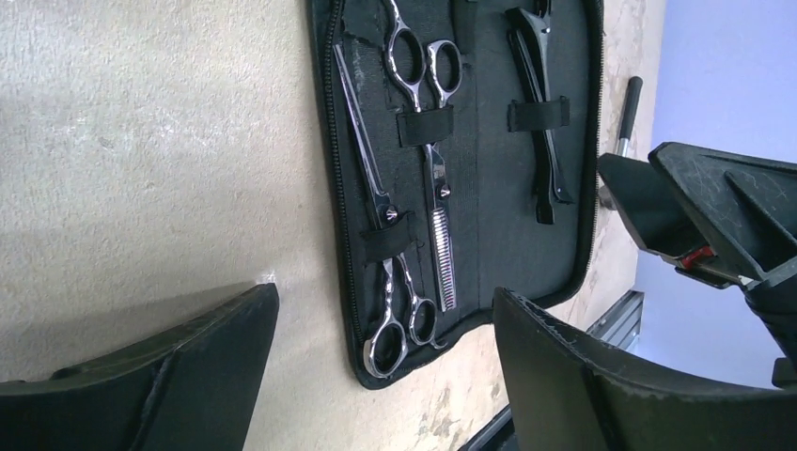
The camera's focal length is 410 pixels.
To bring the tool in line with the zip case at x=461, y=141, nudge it right.
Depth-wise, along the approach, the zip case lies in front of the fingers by 10.4 cm.
